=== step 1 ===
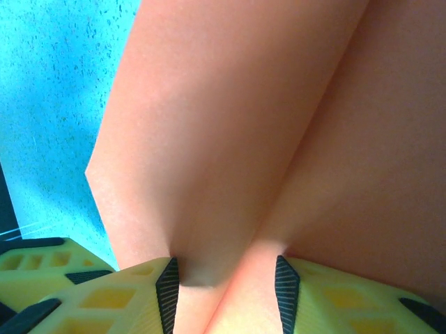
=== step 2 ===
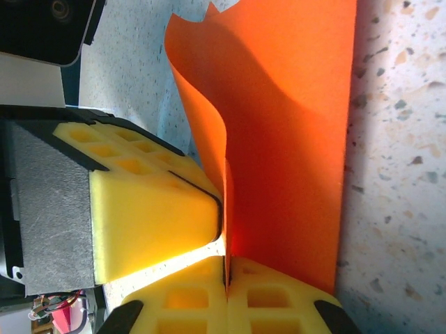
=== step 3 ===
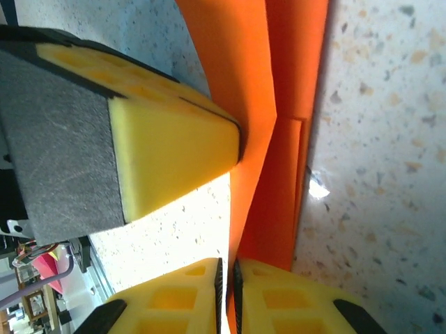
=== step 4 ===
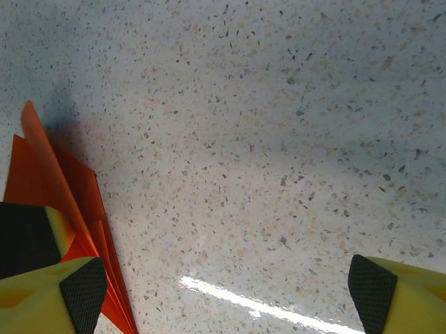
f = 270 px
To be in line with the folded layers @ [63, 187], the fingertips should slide 12 centimeters to the left.
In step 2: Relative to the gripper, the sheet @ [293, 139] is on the right.
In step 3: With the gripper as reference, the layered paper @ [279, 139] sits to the right.
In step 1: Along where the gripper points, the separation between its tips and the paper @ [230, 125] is 1 centimeter.
